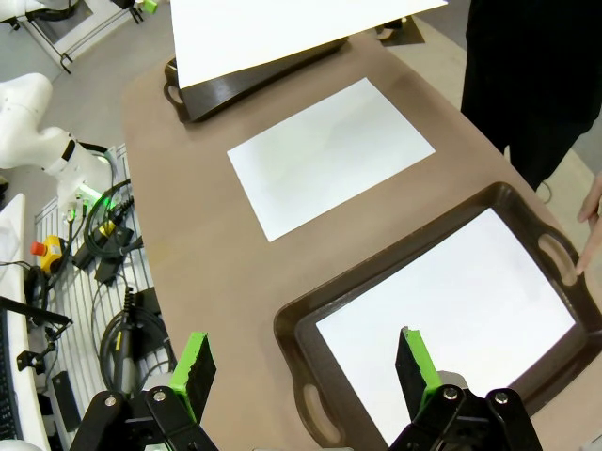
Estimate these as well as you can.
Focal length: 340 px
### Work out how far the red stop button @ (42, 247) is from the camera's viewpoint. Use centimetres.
73.4 centimetres.

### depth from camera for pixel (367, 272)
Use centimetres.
43.5 centimetres.

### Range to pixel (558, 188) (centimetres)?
123.0 centimetres.

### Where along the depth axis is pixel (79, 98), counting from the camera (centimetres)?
272.4 centimetres.

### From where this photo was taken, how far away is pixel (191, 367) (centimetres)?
10.8 centimetres.

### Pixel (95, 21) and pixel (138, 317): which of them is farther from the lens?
Pixel (95, 21).

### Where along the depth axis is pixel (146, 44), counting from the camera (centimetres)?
276.2 centimetres.

